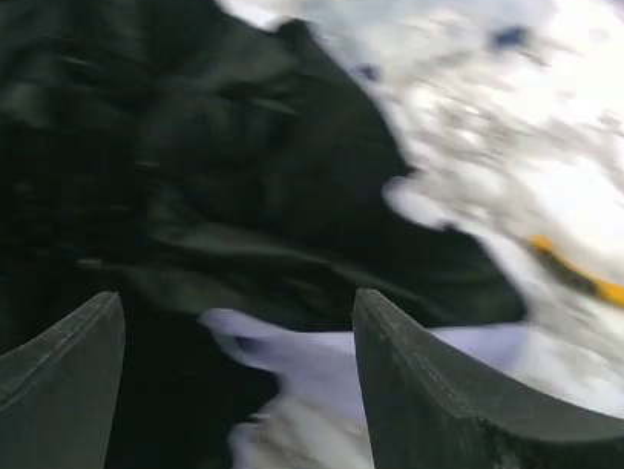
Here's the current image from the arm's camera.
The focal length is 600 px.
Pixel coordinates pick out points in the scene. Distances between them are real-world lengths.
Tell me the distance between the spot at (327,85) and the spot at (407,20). ~22 centimetres
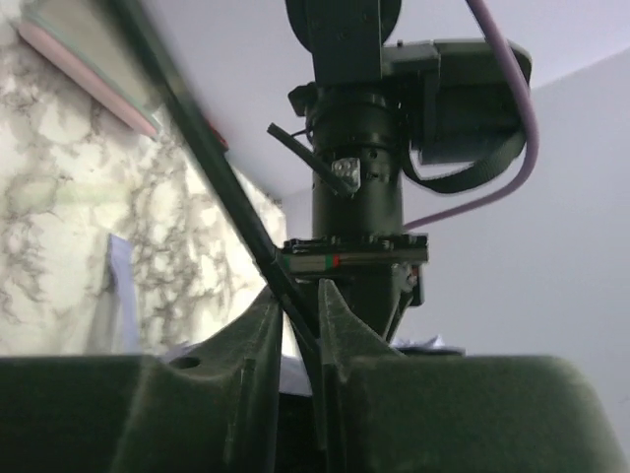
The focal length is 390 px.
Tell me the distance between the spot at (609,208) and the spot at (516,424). ~77 centimetres
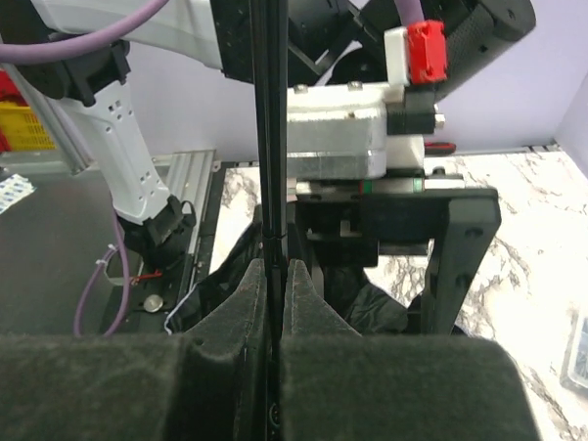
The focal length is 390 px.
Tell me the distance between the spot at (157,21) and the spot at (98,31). ~6 centimetres
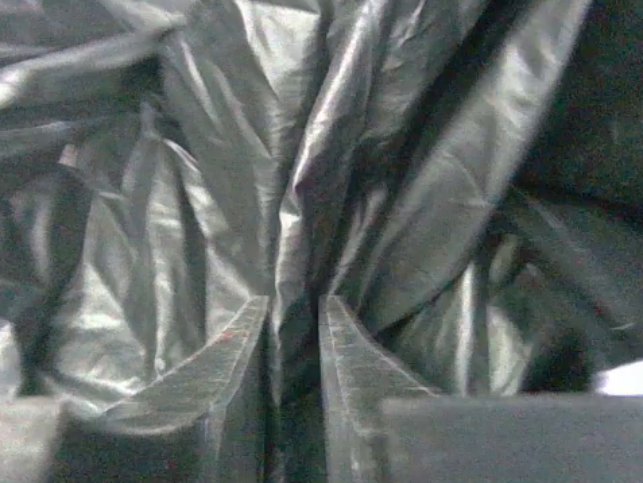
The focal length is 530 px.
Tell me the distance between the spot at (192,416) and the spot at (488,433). ~5 centimetres
